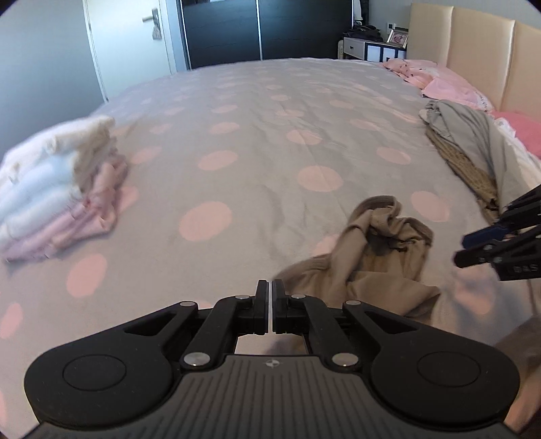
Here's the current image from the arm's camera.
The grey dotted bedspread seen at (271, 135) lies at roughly 49 cm from the camera.
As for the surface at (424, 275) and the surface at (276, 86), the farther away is the surface at (276, 86).
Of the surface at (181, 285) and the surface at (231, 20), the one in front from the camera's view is the surface at (181, 285).
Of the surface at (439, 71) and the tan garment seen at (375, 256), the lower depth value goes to the tan garment seen at (375, 256).
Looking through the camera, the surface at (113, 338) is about 6 cm away.
